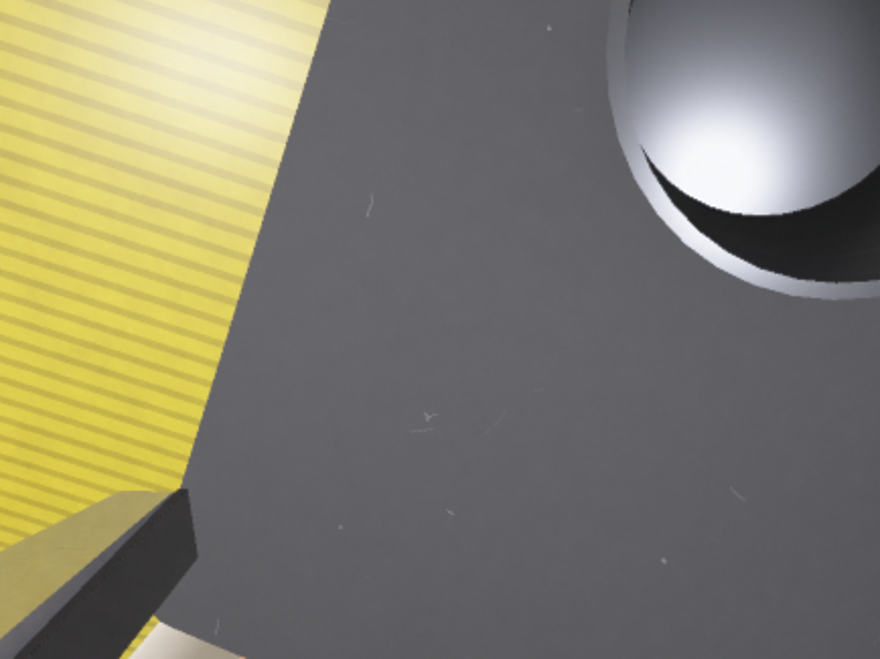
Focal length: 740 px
required lateral move for the mug = right
the mug above/below tool axis (wrist cam) (inches; count down as positive) = -2.2
jaw tip to the spot at [743, 242] distance (inches) = 3.5
